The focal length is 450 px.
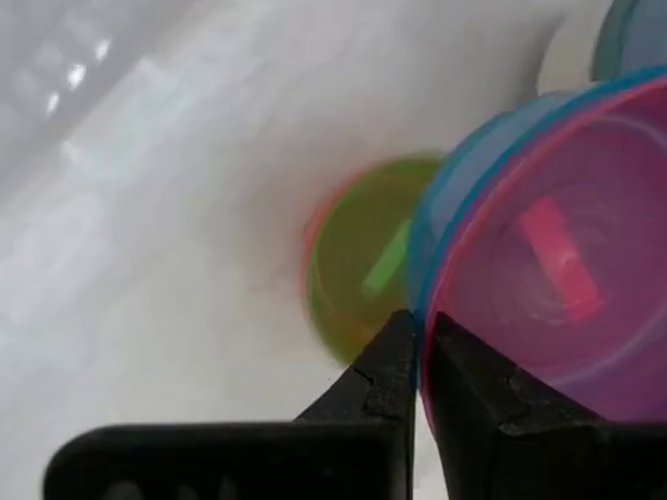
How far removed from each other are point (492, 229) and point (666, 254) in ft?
0.194

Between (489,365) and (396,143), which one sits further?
(396,143)

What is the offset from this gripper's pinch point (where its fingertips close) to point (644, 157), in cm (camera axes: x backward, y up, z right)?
(-1.3, 4.7, 6.8)

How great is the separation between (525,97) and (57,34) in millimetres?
258

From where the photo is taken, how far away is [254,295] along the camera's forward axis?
26.1 cm

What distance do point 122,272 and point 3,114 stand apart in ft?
0.275

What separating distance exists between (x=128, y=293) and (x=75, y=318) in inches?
1.04

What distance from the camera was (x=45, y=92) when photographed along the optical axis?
0.693ft

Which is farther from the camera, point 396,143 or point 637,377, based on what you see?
point 396,143

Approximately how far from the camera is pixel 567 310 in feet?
0.449

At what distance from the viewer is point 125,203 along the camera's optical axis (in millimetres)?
231

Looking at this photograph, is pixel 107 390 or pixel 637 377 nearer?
pixel 637 377

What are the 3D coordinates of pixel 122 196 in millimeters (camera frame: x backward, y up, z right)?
(-229, 26, -101)

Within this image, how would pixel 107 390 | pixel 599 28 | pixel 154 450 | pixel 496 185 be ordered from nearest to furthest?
pixel 154 450 < pixel 496 185 < pixel 599 28 < pixel 107 390

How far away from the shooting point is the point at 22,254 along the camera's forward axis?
222mm

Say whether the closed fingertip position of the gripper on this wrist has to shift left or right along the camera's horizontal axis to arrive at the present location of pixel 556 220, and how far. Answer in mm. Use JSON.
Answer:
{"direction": "right", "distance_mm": 46}

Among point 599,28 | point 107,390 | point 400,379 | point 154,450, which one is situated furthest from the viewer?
point 107,390

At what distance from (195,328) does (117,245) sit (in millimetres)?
59

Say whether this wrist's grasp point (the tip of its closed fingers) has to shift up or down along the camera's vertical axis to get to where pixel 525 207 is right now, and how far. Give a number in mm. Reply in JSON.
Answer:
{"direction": "up", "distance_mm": 33}

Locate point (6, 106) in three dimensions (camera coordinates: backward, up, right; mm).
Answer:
(-208, 62, -140)

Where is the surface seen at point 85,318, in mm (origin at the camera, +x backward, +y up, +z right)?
(-236, -34, -122)

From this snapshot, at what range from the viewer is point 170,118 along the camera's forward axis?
22.8 centimetres

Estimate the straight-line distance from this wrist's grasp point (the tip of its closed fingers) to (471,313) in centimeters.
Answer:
3.2

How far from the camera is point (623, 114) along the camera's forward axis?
0.112 metres

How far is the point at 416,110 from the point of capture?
0.267 metres

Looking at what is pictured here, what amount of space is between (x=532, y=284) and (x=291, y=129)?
0.524ft

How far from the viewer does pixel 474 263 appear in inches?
5.12
